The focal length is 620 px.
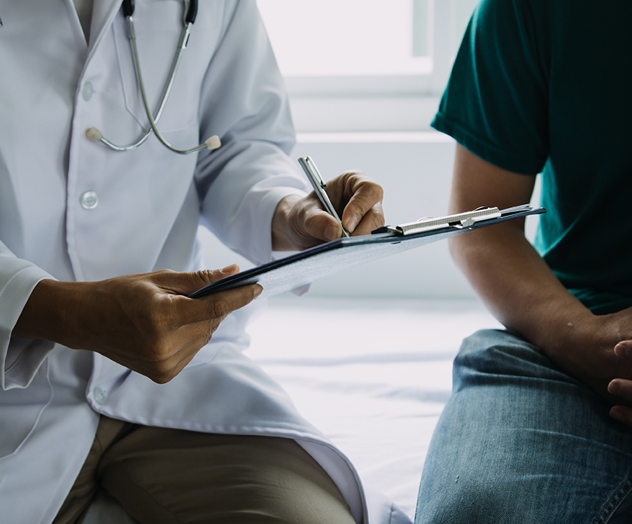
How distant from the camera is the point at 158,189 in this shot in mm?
922

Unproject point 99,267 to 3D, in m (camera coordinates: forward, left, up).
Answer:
(0.87, 0.31, -0.01)

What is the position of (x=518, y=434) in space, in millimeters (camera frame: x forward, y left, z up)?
(842, -272, -231)

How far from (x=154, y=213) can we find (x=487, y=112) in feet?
1.90

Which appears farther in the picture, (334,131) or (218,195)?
(334,131)

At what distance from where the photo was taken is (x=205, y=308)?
2.08 feet

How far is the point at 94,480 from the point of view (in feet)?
2.83

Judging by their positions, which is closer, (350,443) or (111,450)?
(111,450)

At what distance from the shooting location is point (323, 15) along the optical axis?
2.23 meters

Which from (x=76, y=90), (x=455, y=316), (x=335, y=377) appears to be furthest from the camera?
(x=455, y=316)

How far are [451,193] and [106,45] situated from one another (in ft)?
2.04

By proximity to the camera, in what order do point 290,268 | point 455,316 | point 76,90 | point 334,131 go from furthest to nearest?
point 334,131 > point 455,316 > point 76,90 > point 290,268

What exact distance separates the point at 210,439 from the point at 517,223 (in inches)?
24.3

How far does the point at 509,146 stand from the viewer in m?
1.05

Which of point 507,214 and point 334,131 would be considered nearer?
point 507,214

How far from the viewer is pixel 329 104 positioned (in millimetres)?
2062

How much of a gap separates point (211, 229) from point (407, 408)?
0.54 metres

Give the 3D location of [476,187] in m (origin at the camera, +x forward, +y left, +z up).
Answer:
(1.06, -0.27, 0.13)

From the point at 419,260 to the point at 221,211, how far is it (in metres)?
0.91

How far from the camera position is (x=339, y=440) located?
45.6 inches

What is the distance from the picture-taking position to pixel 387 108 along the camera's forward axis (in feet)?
6.74

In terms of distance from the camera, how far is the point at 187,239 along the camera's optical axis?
39.3 inches

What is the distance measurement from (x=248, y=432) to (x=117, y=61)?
0.55 m
